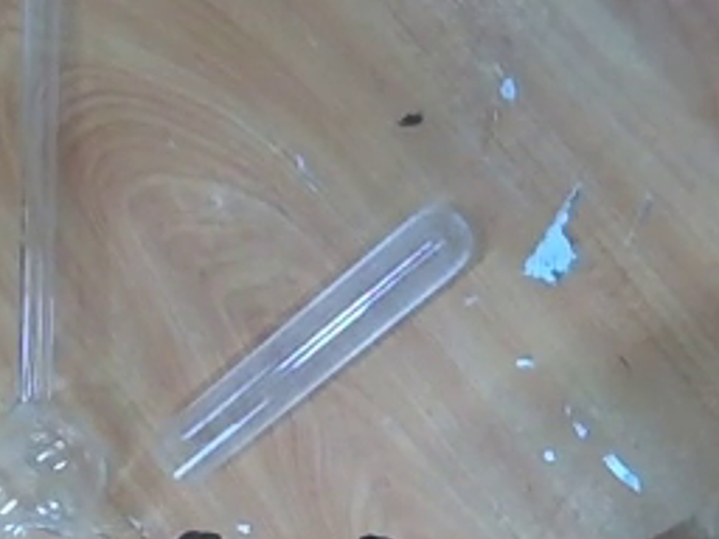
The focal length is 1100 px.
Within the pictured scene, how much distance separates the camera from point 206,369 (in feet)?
0.718

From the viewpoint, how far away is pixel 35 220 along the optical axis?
0.738 feet

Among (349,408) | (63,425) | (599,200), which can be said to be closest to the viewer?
(599,200)

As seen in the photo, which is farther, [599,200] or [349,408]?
[349,408]

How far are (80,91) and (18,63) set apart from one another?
14 millimetres

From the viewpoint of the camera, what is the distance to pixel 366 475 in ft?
0.697

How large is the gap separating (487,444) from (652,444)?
0.030m

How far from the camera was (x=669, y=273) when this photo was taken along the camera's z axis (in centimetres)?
18.7

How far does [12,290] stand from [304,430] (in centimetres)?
7.0

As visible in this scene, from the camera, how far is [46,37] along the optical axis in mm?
216

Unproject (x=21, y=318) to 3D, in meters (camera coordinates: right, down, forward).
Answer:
(-0.072, 0.011, 0.231)

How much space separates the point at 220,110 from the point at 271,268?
0.030m

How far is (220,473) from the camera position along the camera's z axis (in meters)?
0.223

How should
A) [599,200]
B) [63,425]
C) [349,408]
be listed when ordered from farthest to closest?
1. [63,425]
2. [349,408]
3. [599,200]

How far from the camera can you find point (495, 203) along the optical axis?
0.637 feet

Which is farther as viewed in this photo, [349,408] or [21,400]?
[21,400]

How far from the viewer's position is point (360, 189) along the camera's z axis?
0.661 ft

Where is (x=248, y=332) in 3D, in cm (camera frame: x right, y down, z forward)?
(-2.2, 1.3, 21.5)

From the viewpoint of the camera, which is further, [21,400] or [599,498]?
[21,400]

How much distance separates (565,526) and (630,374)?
32 millimetres

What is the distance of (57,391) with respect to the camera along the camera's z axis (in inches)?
9.13

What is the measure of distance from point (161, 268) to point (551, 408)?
0.265 ft

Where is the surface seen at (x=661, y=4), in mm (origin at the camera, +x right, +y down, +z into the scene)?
(48, -41, 180)
